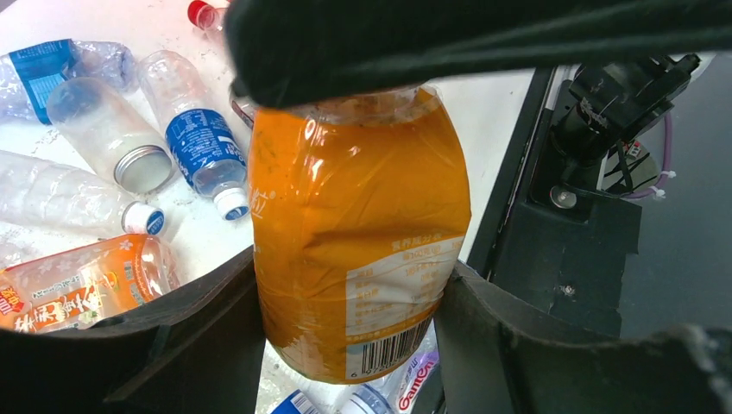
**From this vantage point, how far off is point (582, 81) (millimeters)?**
353 mm, roughly.

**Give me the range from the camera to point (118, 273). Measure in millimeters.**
299 mm or so.

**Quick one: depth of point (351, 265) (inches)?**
Estimated at 3.4 in.

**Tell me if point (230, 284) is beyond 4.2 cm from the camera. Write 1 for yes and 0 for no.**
1

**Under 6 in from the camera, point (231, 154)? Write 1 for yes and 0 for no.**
0

